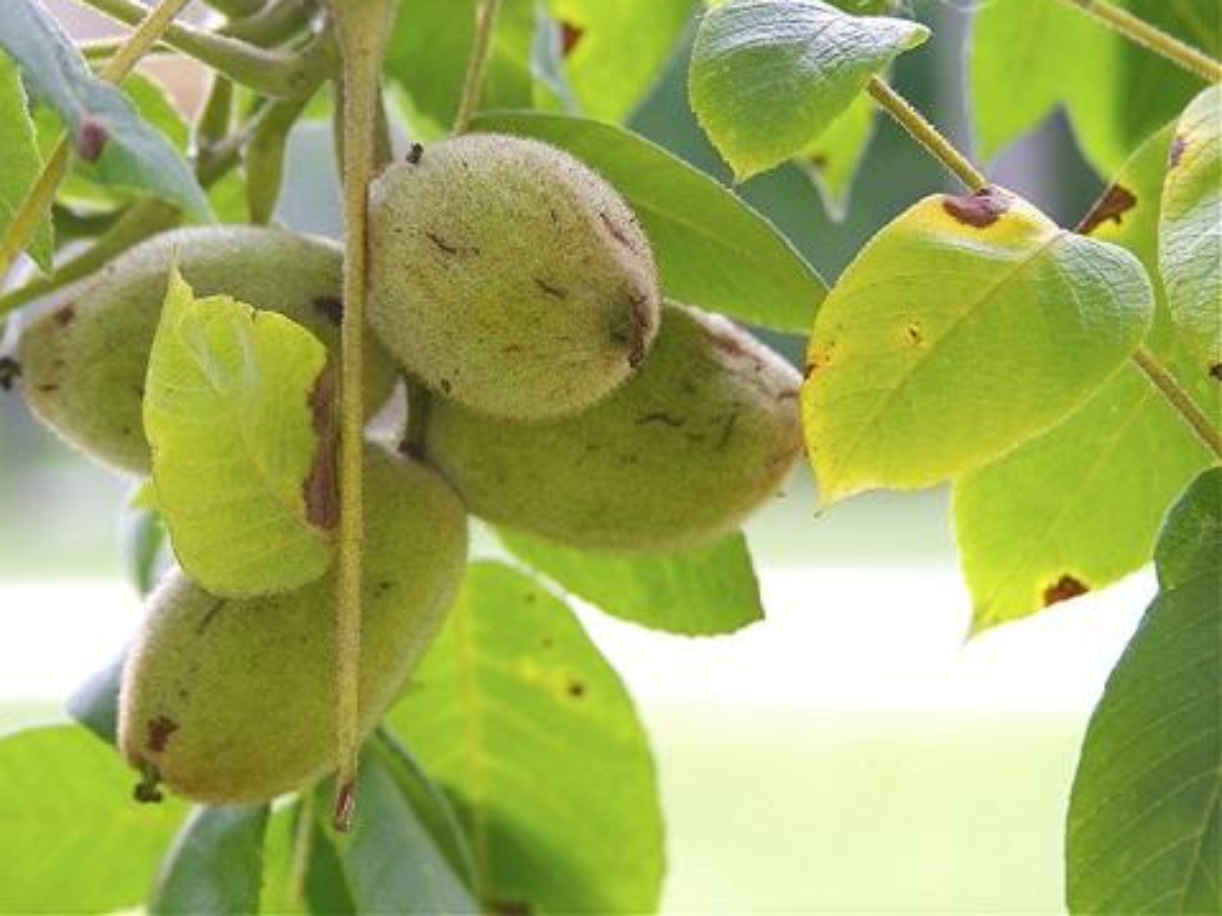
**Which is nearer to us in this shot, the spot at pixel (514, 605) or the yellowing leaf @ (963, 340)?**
The yellowing leaf @ (963, 340).

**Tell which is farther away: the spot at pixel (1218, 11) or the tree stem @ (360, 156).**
The spot at pixel (1218, 11).

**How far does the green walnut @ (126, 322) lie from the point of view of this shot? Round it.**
52 centimetres.

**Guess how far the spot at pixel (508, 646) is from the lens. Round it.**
62 centimetres.

